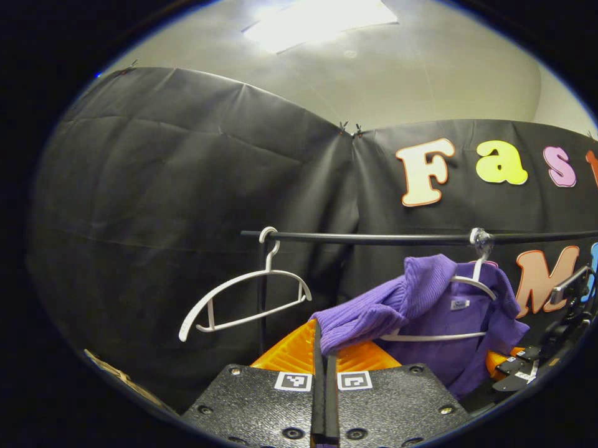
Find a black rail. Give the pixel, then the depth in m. <375, 238>, 0.262 m
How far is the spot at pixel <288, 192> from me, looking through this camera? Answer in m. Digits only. 0.661
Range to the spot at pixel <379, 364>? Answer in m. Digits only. 0.068
